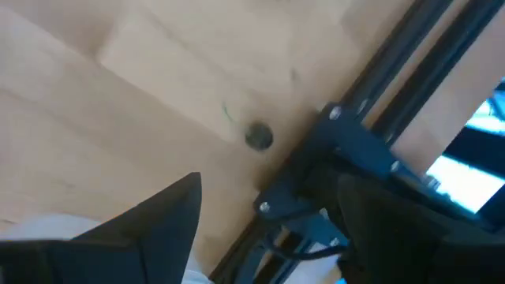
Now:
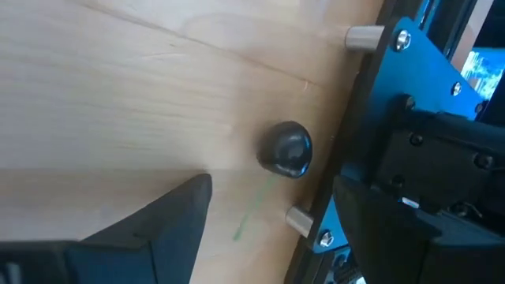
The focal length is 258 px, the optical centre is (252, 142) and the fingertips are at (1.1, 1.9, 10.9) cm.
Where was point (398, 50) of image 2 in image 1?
[331, 119]
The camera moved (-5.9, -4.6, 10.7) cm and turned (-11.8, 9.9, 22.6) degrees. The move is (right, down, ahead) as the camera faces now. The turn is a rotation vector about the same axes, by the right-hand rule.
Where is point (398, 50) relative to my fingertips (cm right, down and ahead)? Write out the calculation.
In image 1: (331, 119)
Lens distortion: small
Without the rotation = (331, 119) rotated by (11.8, -9.9, -22.6) degrees = (262, 46)
Parallax in x = 262 - 398 = -136 px
Pixels from centre = 262 - 252 = 10 px
Depth = (focal length * move right - pixels from centre * move ahead) / parallax = (258 * (-5.9) - 10 * 10.7) / (-136) = (-1522.2 - 107) / (-136) = -1629.2 / (-136) = 12.0 cm
Right of the camera = (x - centre x) * depth / focal length = (398 - 252) * 12.0 / 258 = 6.8 cm
Down from the camera = (y - centre y) * depth / focal length = (50 - 142) * 12.0 / 258 = -4.3 cm
From the fingertips = (right, down, depth) - fingertips = (6.8, -4.3, 12.0) - (1.1, 1.9, 10.9) = (5.7, -6.2, 1.1) cm
Between the fingers? no
